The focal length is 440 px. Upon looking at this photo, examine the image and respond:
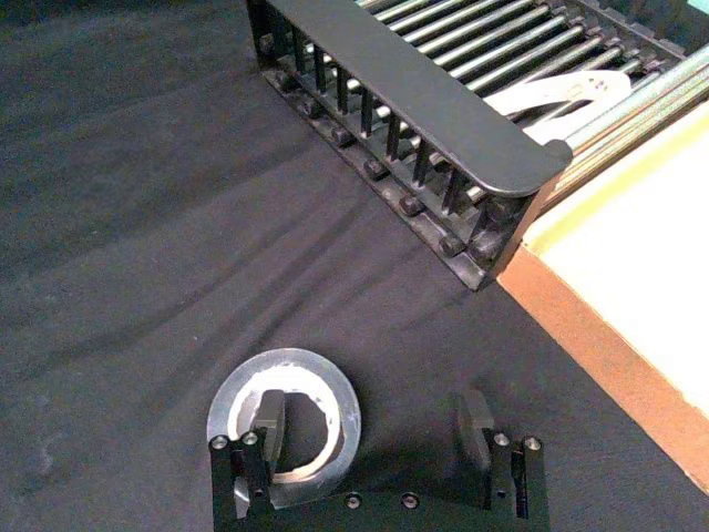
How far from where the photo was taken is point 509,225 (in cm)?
17.9

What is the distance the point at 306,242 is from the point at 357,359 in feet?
0.235

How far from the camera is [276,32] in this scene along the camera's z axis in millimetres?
280

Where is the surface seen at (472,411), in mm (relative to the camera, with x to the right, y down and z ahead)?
(45, 54, 169)

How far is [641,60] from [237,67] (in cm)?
28.1

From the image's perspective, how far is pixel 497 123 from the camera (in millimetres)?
158

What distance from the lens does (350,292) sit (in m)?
0.222

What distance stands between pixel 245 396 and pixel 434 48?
0.261 meters

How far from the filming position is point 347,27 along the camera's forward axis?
189 millimetres

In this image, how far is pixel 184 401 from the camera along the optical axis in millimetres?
196

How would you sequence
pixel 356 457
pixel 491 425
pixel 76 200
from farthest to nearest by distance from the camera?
pixel 76 200 > pixel 356 457 > pixel 491 425

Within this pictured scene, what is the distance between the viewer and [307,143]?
275 mm

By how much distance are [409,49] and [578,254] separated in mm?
137

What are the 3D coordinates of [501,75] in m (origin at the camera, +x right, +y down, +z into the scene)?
(0.095, -0.130, 0.287)

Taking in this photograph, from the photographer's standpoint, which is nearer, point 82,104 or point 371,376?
point 371,376

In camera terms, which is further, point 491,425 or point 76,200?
point 76,200

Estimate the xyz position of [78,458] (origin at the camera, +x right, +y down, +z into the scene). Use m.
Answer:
(-0.119, 0.079, 0.184)

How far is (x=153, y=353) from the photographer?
207 millimetres

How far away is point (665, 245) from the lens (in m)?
0.234

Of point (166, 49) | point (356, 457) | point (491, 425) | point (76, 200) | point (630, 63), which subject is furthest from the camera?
point (166, 49)

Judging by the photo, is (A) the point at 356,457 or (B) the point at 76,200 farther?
(B) the point at 76,200

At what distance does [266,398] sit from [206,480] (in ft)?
0.142

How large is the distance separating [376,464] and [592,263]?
151mm
